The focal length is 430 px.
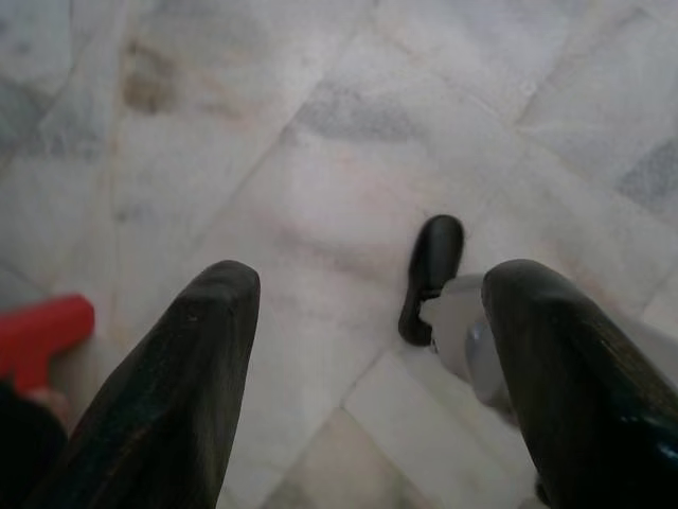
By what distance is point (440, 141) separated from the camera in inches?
24.91

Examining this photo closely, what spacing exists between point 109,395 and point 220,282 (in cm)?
3.2

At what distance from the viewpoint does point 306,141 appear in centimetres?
63.9

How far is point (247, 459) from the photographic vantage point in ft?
2.17

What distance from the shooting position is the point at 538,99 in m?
0.63

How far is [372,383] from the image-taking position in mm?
648

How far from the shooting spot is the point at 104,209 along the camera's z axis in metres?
0.66

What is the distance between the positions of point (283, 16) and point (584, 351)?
0.69m

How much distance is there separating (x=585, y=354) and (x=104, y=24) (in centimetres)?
78.6

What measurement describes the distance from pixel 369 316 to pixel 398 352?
7.0 cm

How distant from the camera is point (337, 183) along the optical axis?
63.9 centimetres

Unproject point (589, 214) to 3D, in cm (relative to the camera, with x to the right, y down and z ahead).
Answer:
(36.5, -5.7, 63.3)

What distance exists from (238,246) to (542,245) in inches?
17.74

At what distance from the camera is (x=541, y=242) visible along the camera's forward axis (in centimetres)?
63.4

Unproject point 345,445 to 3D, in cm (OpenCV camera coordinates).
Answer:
(0.6, 29.1, 65.4)

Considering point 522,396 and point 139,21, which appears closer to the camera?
point 522,396

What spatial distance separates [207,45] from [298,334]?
452 millimetres

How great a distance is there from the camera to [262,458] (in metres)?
0.66

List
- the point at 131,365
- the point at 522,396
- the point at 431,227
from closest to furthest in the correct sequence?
1. the point at 131,365
2. the point at 522,396
3. the point at 431,227

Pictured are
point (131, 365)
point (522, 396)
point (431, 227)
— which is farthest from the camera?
point (431, 227)

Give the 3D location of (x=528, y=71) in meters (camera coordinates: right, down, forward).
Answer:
(0.272, -0.266, 0.628)

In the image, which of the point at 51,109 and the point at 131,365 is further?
the point at 51,109
